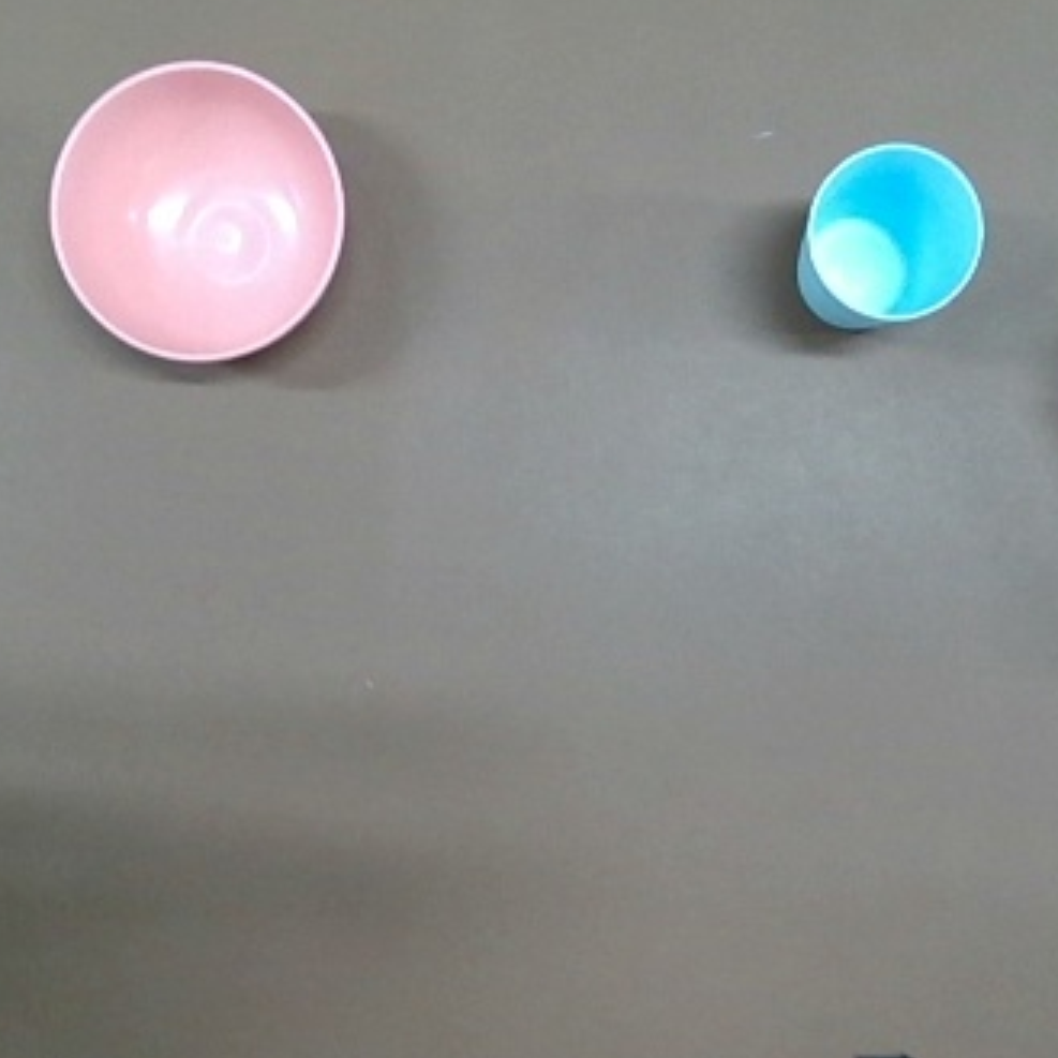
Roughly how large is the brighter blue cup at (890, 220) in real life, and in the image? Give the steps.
True size ≈ 8.4 cm
Edge pixels: (890, 146), (890, 323)
Apparent size = 323 - 146 = 177 px
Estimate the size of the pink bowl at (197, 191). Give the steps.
True size ≈ 13.4 cm
Edge pixels: (197, 62), (197, 361)
Apparent size = 361 - 62 = 299 px
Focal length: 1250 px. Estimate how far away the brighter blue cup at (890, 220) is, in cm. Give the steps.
Distance = focal length * true size / apparent size = 1250 * 8.4 / 177 = 59.3 cm
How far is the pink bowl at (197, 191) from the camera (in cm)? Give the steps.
Distance = focal length * true size / apparent size = 1250 * 13.4 / 299 = 56.0 cm
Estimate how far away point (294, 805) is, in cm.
63.1
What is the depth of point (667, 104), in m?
0.608
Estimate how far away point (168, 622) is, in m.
0.624
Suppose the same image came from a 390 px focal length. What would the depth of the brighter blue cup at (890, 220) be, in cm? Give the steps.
Distance = focal length * true size / apparent size = 390 * 8.4 / 177 = 18.5 cm
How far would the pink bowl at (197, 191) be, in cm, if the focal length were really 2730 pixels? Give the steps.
Distance = focal length * true size / apparent size = 2730 * 13.4 / 299 = 122.3 cm
